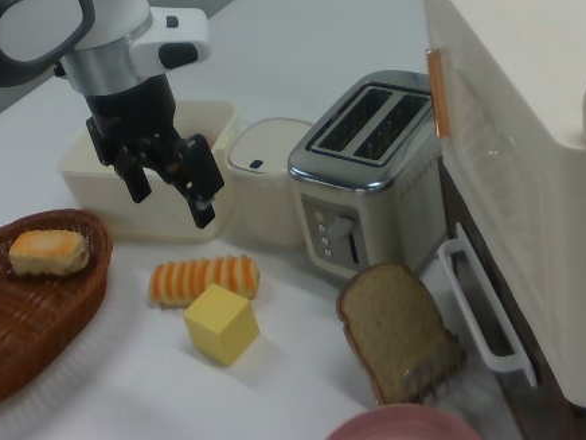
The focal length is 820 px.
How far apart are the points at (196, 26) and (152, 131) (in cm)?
10.3
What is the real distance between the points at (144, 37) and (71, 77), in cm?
7.5
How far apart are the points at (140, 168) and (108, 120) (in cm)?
12.7
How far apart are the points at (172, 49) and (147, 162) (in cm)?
12.3
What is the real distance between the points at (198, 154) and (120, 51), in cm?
11.9
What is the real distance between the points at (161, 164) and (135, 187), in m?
0.094
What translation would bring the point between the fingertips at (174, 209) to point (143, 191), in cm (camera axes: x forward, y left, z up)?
2.3, 3.4, 1.5
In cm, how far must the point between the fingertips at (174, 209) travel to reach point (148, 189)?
4.5
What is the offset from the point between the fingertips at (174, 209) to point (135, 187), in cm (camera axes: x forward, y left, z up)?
1.3, 4.1, 2.0
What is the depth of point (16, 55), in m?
0.588
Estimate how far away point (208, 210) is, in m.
0.771
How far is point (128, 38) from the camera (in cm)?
66.8
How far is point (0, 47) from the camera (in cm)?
57.8
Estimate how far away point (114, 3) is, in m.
0.654
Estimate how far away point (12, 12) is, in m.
0.575
